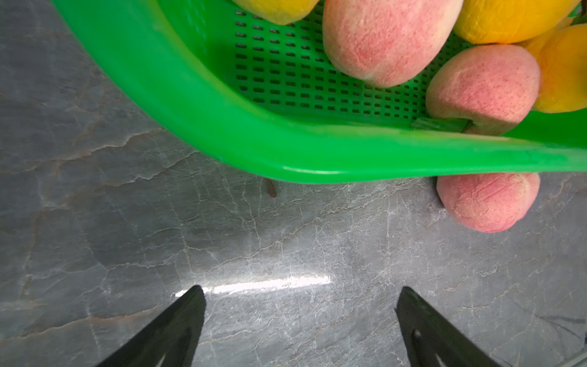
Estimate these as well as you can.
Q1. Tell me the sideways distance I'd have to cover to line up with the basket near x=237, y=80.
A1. Left by 4.1 cm

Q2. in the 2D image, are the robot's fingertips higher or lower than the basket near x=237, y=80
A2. Lower

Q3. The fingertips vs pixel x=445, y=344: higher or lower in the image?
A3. Higher

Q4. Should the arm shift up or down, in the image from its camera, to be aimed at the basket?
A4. Up

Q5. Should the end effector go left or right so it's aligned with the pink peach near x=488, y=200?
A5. Right

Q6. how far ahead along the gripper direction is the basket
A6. 8.9 cm

